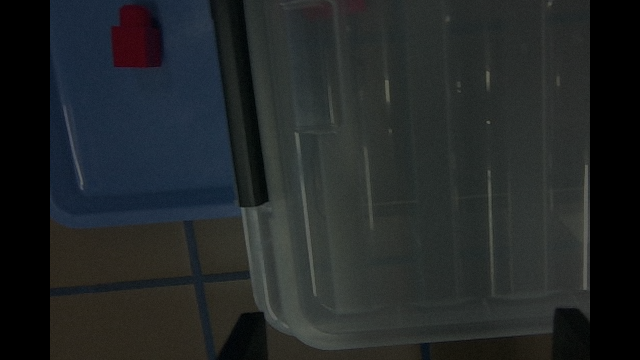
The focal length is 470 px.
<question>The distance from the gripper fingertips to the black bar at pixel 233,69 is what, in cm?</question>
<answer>19.1 centimetres</answer>
